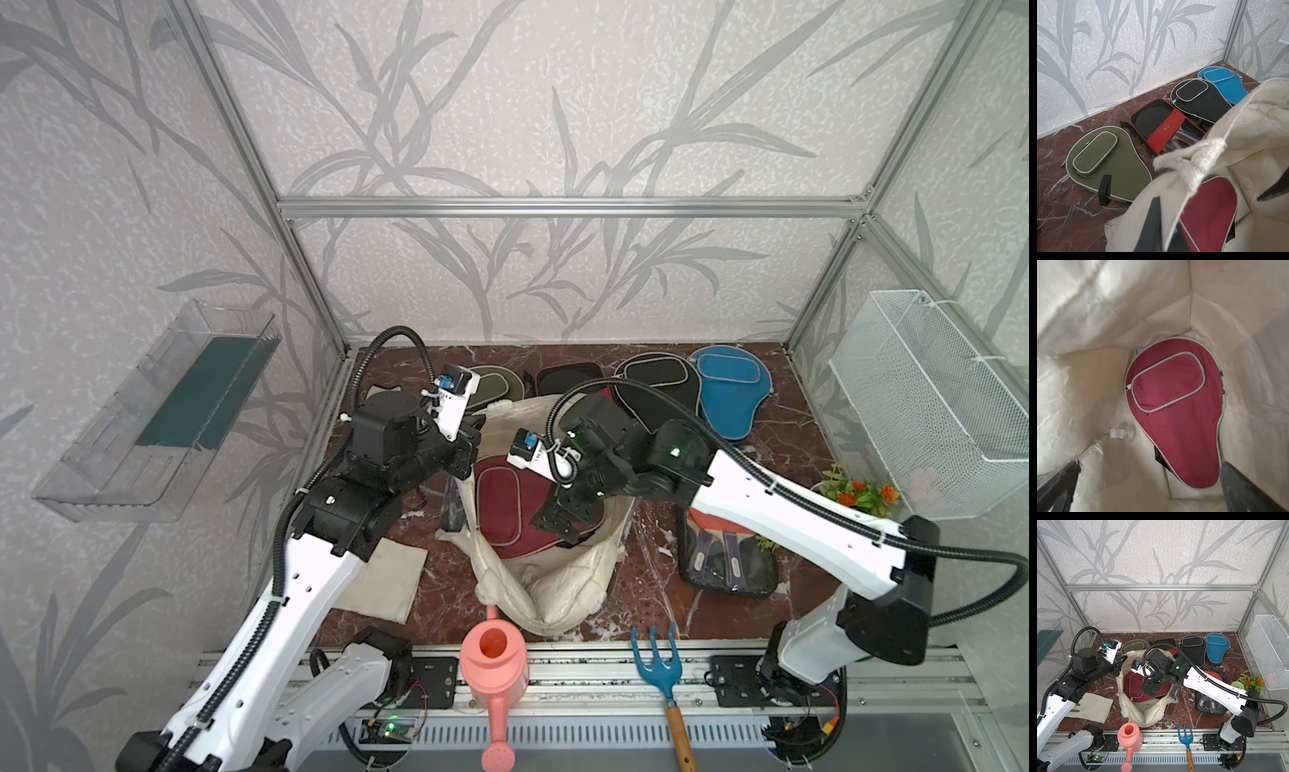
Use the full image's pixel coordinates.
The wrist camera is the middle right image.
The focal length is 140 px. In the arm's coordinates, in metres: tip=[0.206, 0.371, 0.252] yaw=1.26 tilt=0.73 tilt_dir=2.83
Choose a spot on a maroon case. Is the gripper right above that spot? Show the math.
Maroon case: at (1175, 412)
Going straight down, the gripper lands at: (1148, 441)
Error right in the picture ~ 0.054 m
Error up in the picture ~ 0.053 m
Picture right, in the arm's axes = (cos(yaw), sin(yaw)) = (cos(1.26), sin(1.26)) = (0.306, 0.952)
Picture up, in the arm's axes = (-sin(yaw), cos(yaw)) = (-0.952, 0.306)
Move = error right * picture right + error up * picture up = 0.054 * (0.306, 0.952) + 0.053 * (-0.952, 0.306) = (-0.034, 0.068) m
Goal = tip + move = (0.206, 0.371) + (-0.034, 0.068) = (0.172, 0.439) m
Distance to move = sqrt((-0.034)**2 + 0.068**2) = 0.076 m
Lined up (within 0.02 m)? 0.076 >= 0.02, so no
